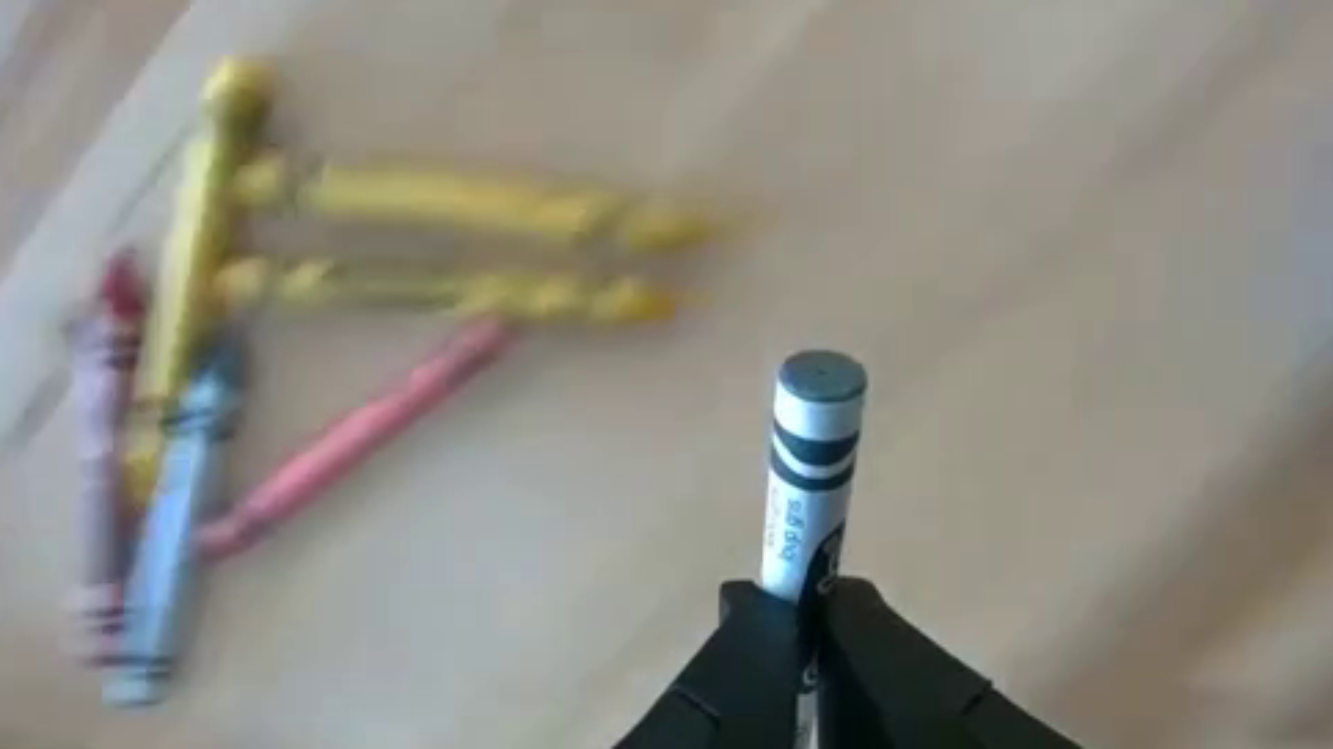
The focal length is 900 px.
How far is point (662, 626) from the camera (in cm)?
21.1
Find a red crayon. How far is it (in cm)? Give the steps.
Location: (353, 436)
Edges: (202, 552), (506, 324)
Size in the image = √((506 − 202)² + (552 − 324)²) = 380 px
Actual size ≈ 8.6 cm
Depth = focal length × actual size / size in the image = 900 × 8.6 / 380 = 20.4 cm
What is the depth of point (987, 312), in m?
0.193
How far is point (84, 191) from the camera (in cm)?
17.4
